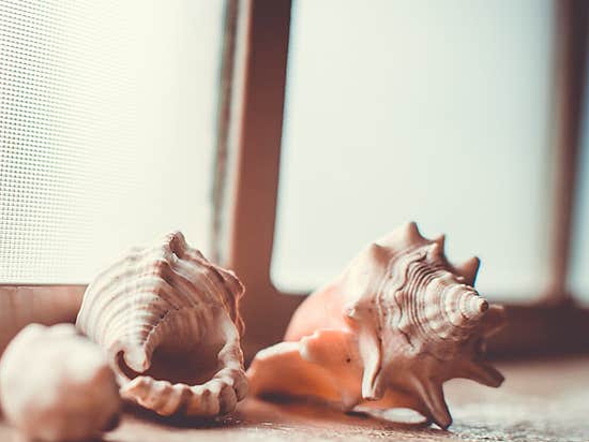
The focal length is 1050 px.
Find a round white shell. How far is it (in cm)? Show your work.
Pixel: (170, 328)
Edge pixels: (125, 255), (220, 414)
Apparent size = sqrt((220 - 125)^2 + (414 - 255)^2) = 185 px
Real size ≈ 5.7 cm
Distance from the camera = focal length * real size / apparent size = 1050 * 5.7 / 185 = 32.4 cm
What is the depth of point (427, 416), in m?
0.338
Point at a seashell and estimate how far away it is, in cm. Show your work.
Pixel: (386, 332)
Edge pixels: (251, 379), (499, 306)
Apparent size = sqrt((499 - 251)^2 + (379 - 306)^2) = 259 px
Real size ≈ 8.2 cm
Distance from the camera = focal length * real size / apparent size = 1050 * 8.2 / 259 = 33.2 cm
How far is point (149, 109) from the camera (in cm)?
37.1
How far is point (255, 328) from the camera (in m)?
0.402
